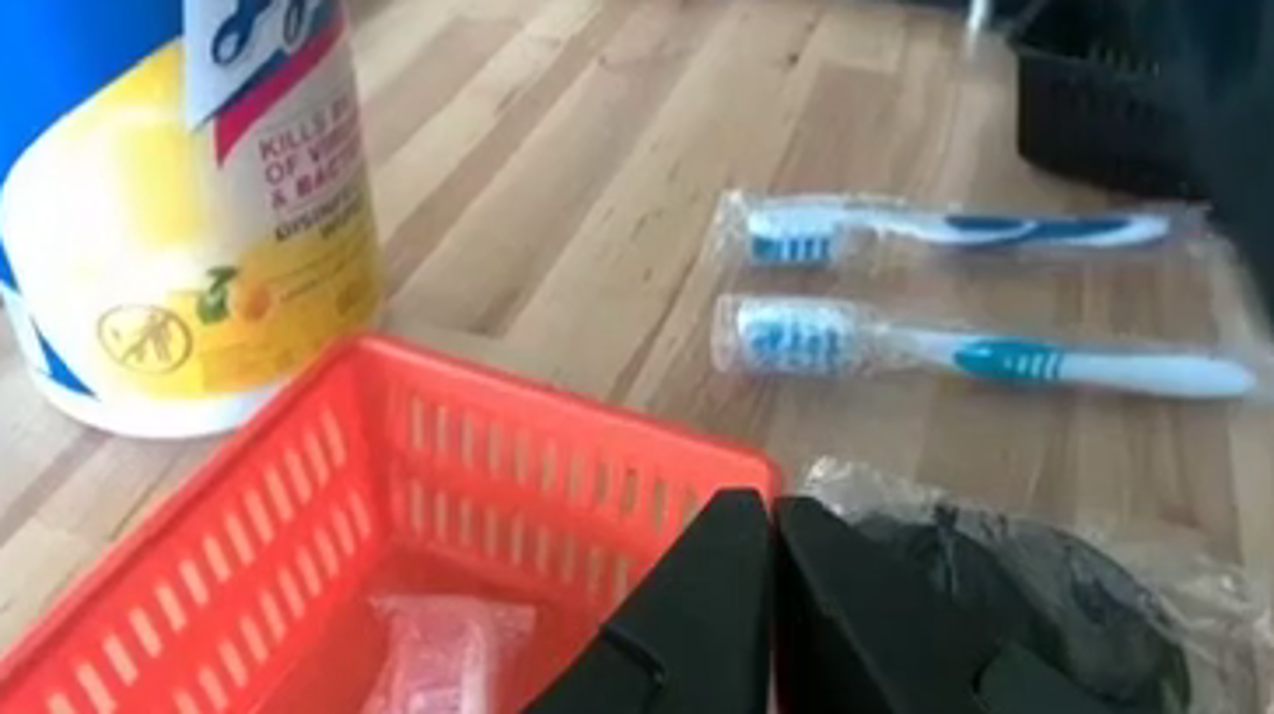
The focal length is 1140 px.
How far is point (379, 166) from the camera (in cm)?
44.5
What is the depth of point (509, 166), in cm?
44.8
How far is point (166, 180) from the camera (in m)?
0.270
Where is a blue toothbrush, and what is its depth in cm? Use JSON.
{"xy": [782, 334], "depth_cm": 35.2}
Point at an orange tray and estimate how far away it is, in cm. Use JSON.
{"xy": [425, 474], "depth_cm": 27.8}
